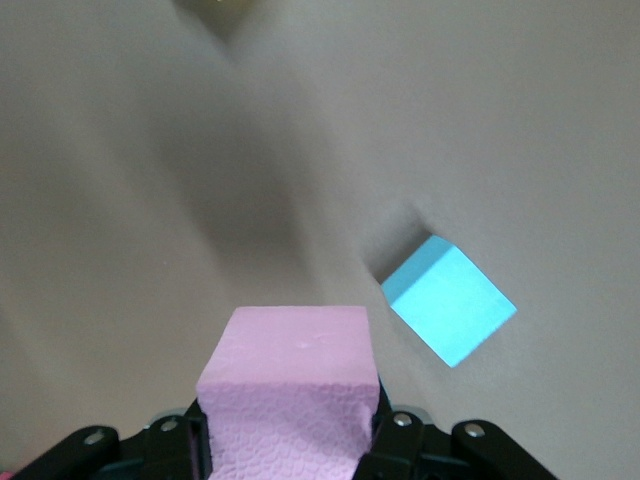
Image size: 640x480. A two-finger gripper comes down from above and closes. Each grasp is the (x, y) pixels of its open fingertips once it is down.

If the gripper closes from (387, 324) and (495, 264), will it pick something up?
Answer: Yes

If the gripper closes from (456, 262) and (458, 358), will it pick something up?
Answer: No

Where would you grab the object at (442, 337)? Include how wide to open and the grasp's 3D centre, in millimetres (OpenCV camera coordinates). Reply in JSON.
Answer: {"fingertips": [[407, 331], [475, 257]], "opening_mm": 74, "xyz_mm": [87, 39, 283]}

